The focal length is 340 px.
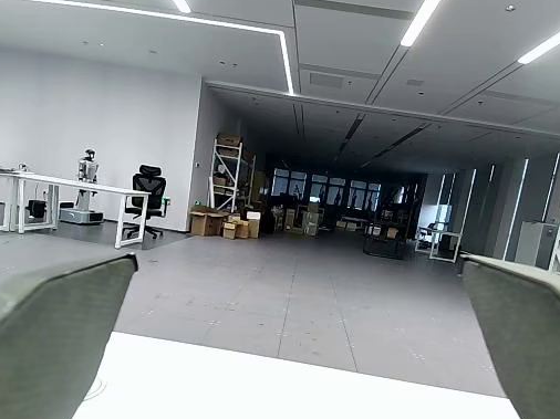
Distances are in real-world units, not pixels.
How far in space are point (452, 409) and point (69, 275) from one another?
1.617ft

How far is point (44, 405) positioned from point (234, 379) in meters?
0.400

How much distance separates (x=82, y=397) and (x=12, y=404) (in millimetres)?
20

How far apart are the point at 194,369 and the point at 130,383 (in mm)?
76

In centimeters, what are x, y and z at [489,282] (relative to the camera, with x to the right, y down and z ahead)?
(5.2, 1.8, 7.9)

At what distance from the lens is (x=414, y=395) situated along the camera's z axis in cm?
42.3

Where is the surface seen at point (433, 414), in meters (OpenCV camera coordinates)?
(0.192, 0.256, 0.388)

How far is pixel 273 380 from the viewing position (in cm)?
42.3

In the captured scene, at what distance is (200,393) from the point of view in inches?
15.14

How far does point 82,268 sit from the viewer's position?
73mm

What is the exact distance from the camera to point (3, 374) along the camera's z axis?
0.053 meters

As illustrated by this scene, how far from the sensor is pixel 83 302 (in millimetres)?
73

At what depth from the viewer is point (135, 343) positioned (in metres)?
0.476

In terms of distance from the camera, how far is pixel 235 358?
1.525 ft

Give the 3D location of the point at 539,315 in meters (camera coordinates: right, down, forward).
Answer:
(0.053, 0.021, 0.063)

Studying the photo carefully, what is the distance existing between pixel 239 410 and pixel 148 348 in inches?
6.94

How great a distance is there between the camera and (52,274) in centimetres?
6.5

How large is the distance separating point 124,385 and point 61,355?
0.389 metres
